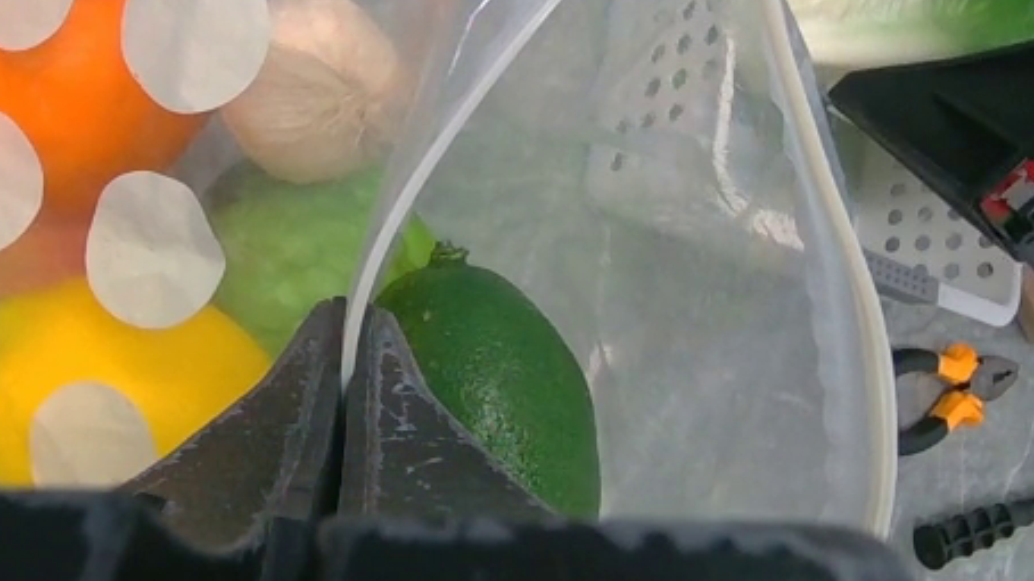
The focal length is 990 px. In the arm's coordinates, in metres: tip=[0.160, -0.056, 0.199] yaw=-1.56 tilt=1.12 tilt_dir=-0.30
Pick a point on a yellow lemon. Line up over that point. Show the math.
Yellow lemon: at (110, 386)
Spot straight below the gripper: (199, 329)
Offset right in the image ≈ -0.016 m
Offset up in the image ≈ -0.012 m
Image right, in the arm's axes = (cos(yaw), sin(yaw)) = (cos(-1.56), sin(-1.56)) = (0.011, -1.000)
Image up, in the arm's axes = (-sin(yaw), cos(yaw)) = (1.000, 0.011)
Move = offset right × image right + offset up × image up = -0.016 × (0.011, -1.000) + (-0.012) × (1.000, 0.011) = (-0.012, 0.016) m
Target = tip + move = (0.160, -0.056) + (-0.012, 0.016) = (0.148, -0.040) m
Length of the move = √((-0.012)² + 0.016²) = 0.02000 m
Already lined up (within 0.02 m)? 0.02000 ≥ 0.02, so no
